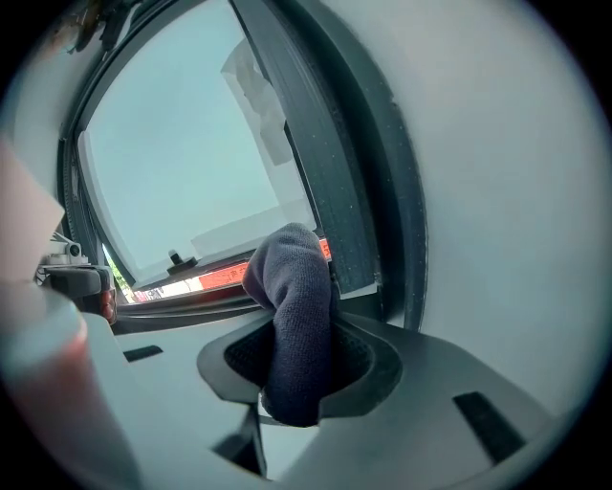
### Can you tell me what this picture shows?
A fisheye view shows a dark, soft fabric item held in a gripper, with a large dark-framed window or screen-like panel and a pale wall behind it.

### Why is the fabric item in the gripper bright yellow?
It isn't yellow; the fabric item is a dark navy or grey colour.

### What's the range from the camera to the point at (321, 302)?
The depth is 7.8 cm.

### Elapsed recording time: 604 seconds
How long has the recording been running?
604 seconds

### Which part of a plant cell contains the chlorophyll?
The chloroplasts

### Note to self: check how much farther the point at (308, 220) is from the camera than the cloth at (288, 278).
My estimate is 20.1 cm.

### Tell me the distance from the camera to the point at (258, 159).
Looks like 25.1 cm.

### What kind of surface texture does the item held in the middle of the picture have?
Soft and fuzzy, like fabric

